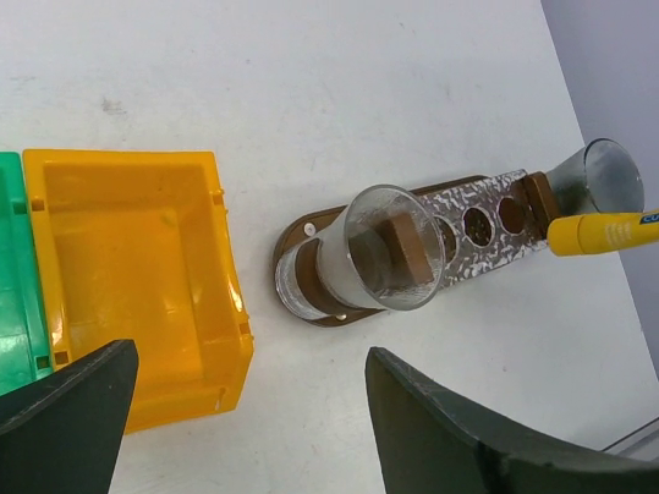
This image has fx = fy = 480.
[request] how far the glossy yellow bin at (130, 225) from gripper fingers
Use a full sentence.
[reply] The glossy yellow bin is located 25.3 cm from the end effector's fingertips.
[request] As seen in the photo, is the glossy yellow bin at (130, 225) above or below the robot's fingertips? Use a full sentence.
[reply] In the photo, the glossy yellow bin at (130, 225) is above the robot's fingertips.
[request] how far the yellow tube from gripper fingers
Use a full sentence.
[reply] The yellow tube is located 29.3 cm from the end effector's fingertips.
